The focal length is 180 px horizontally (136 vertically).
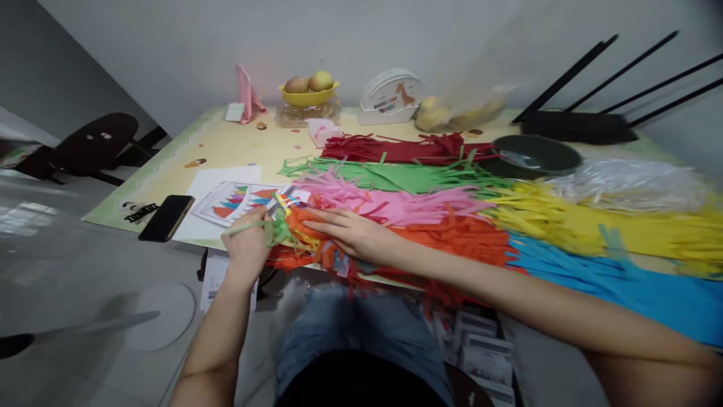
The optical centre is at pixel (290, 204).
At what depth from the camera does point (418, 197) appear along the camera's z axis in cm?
41.8

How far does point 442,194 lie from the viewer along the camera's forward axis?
402 millimetres

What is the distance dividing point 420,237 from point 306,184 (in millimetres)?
296

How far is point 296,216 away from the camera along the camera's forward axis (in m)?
0.296

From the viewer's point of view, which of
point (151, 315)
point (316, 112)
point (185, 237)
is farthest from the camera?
point (151, 315)

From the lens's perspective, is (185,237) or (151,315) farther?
(151,315)

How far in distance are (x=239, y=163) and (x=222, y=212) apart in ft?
0.873

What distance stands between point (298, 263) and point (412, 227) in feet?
0.845

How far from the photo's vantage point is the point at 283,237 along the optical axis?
0.293 m

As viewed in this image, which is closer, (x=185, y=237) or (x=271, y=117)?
(x=185, y=237)

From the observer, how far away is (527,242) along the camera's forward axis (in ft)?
1.163

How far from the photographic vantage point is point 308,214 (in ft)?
0.950

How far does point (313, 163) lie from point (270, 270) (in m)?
0.505

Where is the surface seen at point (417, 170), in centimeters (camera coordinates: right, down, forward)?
(34.0, -12.2, 48.2)

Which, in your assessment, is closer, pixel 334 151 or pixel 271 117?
pixel 334 151

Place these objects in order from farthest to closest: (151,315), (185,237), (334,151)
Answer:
(151,315) → (334,151) → (185,237)

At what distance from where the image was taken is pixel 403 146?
54.0 cm

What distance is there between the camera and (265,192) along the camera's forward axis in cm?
39.1

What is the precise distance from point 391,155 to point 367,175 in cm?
12.5

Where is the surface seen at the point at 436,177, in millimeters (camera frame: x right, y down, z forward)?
(372, -92, 458)

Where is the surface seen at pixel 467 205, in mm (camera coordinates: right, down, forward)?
(370, 1, 375)

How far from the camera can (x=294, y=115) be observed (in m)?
0.711

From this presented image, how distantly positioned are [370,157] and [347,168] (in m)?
0.078
